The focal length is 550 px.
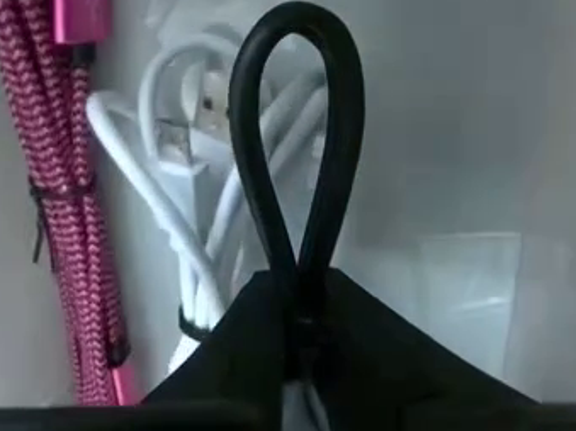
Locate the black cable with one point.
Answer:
(294, 128)

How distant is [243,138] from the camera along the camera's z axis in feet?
0.303

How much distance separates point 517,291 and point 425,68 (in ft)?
0.163

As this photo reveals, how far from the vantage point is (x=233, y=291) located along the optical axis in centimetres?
12.5

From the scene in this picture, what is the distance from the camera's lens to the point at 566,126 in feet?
0.329

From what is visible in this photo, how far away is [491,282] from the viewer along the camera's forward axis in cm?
11.8

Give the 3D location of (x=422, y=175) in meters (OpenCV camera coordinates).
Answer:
(0.027, -0.008, 0.113)

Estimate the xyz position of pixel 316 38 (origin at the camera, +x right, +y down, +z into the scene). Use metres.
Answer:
(0.004, -0.028, 0.086)

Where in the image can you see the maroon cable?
(65, 162)

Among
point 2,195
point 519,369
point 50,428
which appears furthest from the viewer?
point 2,195

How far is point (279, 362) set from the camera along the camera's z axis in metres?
0.071

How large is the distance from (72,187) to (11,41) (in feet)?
0.123

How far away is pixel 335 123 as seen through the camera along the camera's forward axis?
8.8 centimetres

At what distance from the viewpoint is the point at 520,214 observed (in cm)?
11.0

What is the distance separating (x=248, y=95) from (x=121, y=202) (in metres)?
0.068

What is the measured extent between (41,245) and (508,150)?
0.416 ft

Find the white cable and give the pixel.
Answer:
[192,145]

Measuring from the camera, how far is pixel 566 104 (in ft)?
0.324

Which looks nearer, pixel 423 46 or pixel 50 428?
pixel 50 428

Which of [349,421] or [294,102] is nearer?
[349,421]
